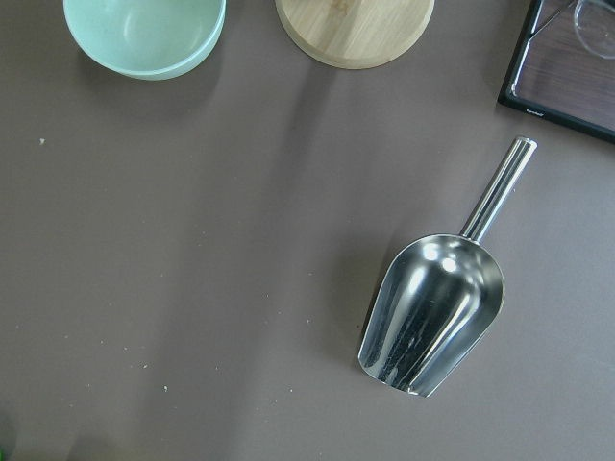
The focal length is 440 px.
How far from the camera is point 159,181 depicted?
413mm

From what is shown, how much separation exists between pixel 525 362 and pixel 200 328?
295 mm

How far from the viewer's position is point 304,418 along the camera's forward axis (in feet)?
1.307

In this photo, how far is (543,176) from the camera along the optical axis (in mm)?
411

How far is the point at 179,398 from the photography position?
15.75 inches

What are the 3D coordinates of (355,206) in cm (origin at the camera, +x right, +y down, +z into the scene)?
(4.3, -2.0, 41.0)

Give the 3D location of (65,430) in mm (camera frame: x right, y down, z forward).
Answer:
(-219, 182, 399)

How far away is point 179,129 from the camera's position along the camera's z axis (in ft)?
1.363

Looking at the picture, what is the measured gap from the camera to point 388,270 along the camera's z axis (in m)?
0.368

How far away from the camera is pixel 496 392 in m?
0.398

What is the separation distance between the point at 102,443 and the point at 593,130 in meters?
0.527

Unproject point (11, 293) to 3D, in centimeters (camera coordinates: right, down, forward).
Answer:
(-27.3, 5.9, 40.7)

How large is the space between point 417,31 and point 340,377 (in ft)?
1.070

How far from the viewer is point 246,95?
0.417 metres

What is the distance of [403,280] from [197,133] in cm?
23.0

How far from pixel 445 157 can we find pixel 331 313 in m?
0.179

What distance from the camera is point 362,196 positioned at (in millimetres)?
411

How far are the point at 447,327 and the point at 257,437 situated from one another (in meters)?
0.195
